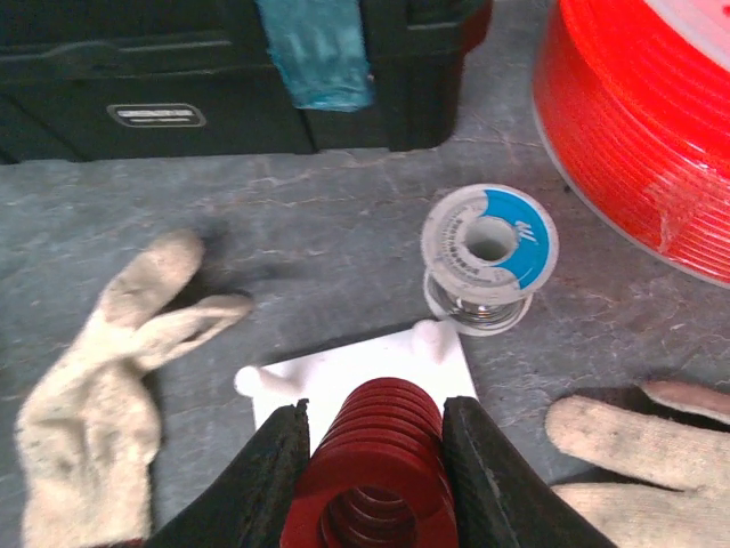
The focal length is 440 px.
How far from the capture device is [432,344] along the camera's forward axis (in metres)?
0.19

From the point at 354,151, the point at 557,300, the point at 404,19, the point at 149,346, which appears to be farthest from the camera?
the point at 354,151

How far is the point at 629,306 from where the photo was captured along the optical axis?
0.826 ft

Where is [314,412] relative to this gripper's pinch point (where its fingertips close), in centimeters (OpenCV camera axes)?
(-2.7, 4.3, 14.3)

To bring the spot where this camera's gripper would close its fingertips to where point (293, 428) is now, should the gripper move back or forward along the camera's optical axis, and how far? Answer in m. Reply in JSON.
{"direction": "back", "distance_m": 0.017}

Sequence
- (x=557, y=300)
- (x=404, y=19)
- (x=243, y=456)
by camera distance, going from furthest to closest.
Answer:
(x=557, y=300), (x=404, y=19), (x=243, y=456)

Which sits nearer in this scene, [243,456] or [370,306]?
[243,456]

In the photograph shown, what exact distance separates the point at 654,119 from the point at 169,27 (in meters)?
0.23

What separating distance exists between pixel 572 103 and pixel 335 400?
215mm

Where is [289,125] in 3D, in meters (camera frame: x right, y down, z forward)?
(-0.046, -0.093, 0.280)

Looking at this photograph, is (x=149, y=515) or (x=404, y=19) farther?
(x=149, y=515)

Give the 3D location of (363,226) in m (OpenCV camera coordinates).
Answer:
(0.001, -0.030, 0.294)

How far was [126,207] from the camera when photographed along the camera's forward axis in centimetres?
32.6

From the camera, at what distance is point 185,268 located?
25.8 centimetres

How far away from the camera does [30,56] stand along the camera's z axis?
0.23 meters

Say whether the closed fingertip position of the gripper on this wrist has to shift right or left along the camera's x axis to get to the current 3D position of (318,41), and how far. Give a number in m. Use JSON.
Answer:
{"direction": "left", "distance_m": 0.021}

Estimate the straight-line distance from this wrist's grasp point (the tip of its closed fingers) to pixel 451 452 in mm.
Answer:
19

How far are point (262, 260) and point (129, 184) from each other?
132 millimetres

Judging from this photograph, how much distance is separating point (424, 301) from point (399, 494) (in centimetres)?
19.1

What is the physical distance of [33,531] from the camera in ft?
0.77

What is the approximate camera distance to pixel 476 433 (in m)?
0.07

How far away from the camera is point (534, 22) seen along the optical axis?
1.126ft

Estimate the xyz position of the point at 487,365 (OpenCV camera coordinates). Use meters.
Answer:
(0.071, 0.053, 0.250)

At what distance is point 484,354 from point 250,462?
8.17 inches

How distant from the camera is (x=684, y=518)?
0.616 feet

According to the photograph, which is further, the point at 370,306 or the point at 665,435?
the point at 370,306

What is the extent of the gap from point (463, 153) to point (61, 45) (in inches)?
9.49
